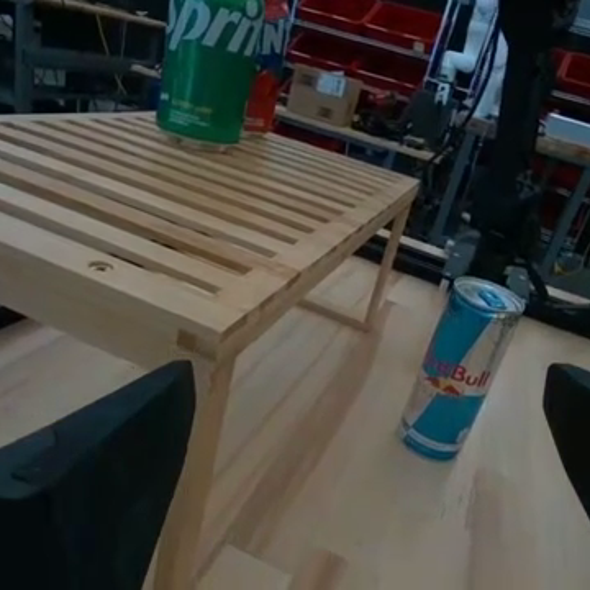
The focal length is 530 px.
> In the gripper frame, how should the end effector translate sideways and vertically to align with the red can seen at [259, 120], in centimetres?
8.1 cm to the left, 4.4 cm up
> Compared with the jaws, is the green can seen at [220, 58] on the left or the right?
left
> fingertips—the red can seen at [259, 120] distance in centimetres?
42.9 cm
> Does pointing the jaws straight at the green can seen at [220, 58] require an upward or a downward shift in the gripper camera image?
up
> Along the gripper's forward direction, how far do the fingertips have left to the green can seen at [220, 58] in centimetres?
31.6 cm
